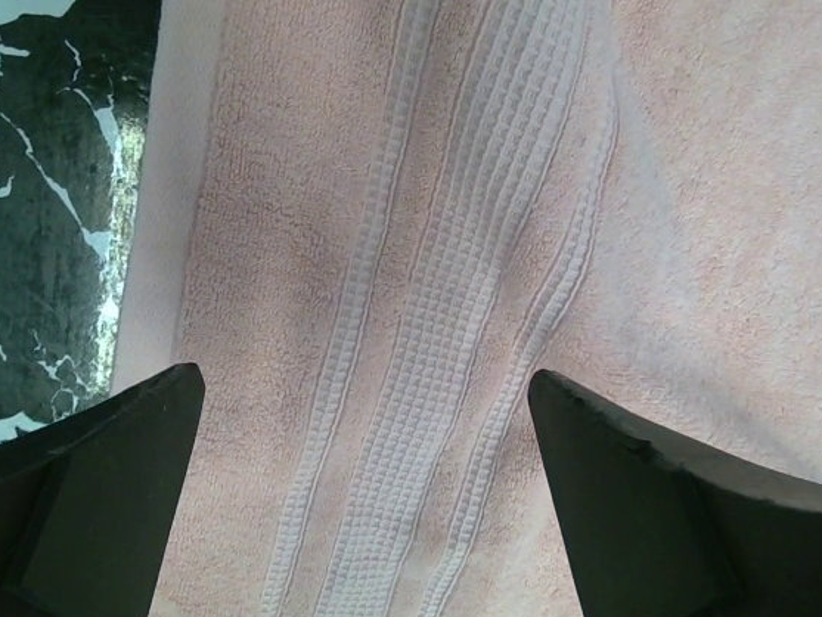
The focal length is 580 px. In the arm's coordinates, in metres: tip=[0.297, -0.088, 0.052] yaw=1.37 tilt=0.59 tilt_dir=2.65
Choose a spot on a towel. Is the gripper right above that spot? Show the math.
Towel: at (444, 174)
Spot straight below the gripper: (343, 335)
Error right in the picture ≈ 0.031 m
Error up in the picture ≈ 0.051 m
Picture right, in the arm's axes = (cos(yaw), sin(yaw)) = (cos(1.37), sin(1.37)) = (0.199, 0.980)
Picture up, in the arm's axes = (-sin(yaw), cos(yaw)) = (-0.980, 0.199)
Move = error right × picture right + error up × picture up = 0.031 × (0.199, 0.980) + 0.051 × (-0.980, 0.199) = (-0.044, 0.041) m
New position = tip + move = (0.297, -0.088) + (-0.044, 0.041) = (0.253, -0.047) m
Distance to move = √((-0.044)² + 0.041²) = 0.060 m
Lined up (within 0.02 m)? 0.060 ≥ 0.02, so no
